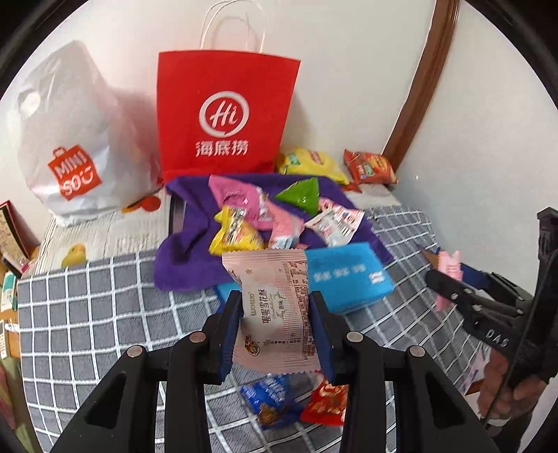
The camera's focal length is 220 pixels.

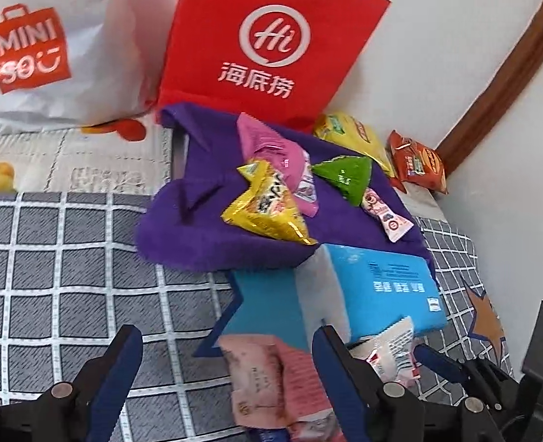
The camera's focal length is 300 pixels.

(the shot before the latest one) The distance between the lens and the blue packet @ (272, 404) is 18 cm.
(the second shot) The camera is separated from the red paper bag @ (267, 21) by 29 cm.
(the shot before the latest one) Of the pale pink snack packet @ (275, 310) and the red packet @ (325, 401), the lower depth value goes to the pale pink snack packet.
